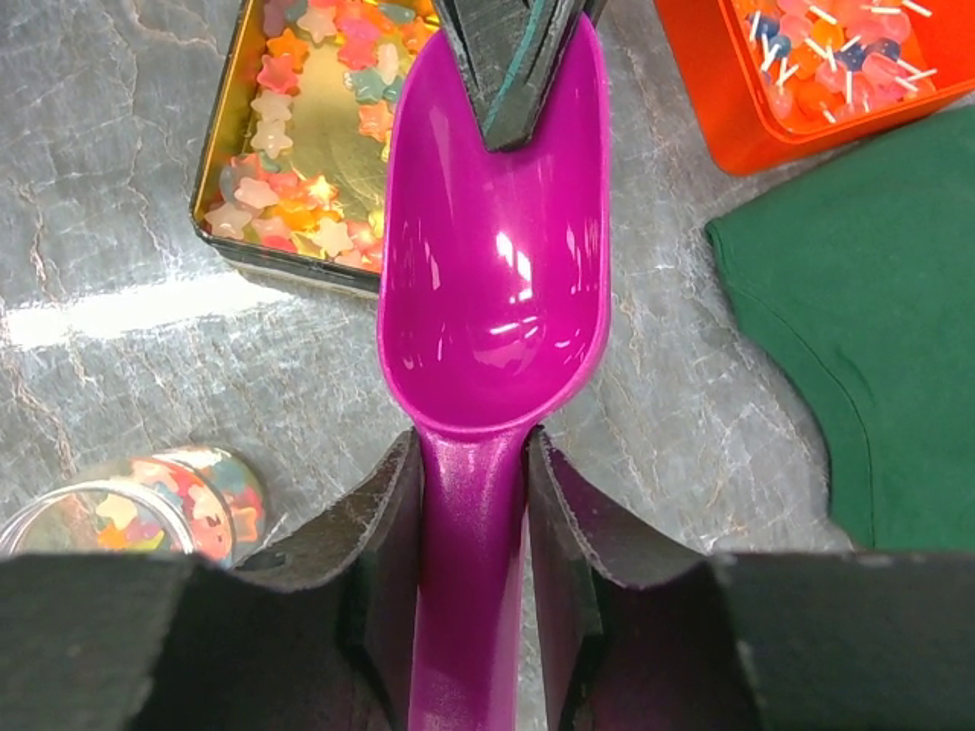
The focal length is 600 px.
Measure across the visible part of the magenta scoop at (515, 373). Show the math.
Actual size ≈ 4.8 cm
Opposite edges: (384, 373), (588, 373)
Size in pixels = 588 − 384 = 204 px
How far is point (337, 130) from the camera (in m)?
0.335
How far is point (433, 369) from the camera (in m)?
0.151
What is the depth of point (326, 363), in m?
0.332
